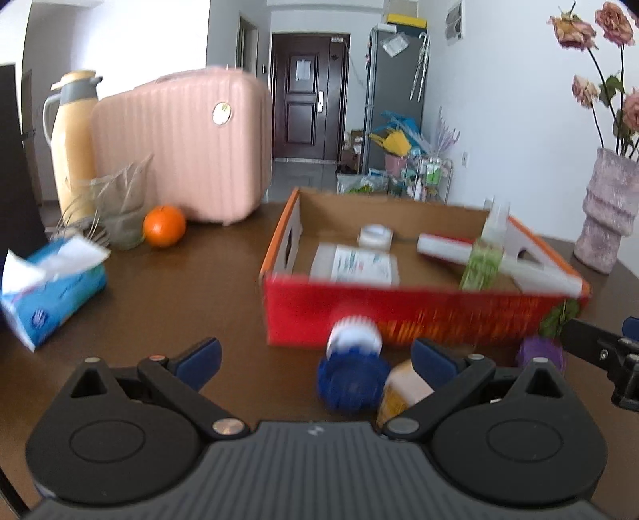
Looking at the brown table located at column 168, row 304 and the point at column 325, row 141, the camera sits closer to the brown table located at column 168, row 304.
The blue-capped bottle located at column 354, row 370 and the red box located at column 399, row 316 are 0.055 m apart.
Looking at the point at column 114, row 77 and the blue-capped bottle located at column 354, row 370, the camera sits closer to the blue-capped bottle located at column 354, row 370.
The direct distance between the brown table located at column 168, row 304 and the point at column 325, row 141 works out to 4.655 m.
